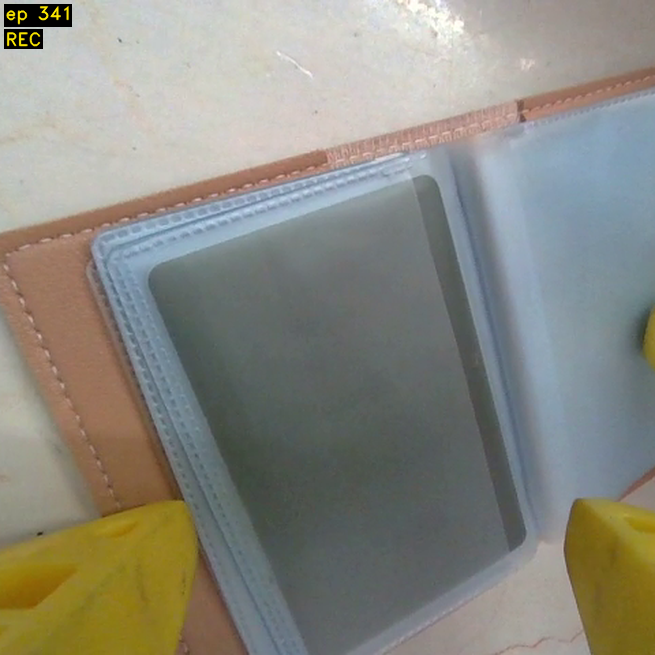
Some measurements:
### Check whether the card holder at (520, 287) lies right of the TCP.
yes

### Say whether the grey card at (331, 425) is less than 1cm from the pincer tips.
no

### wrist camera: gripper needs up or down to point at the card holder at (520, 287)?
up

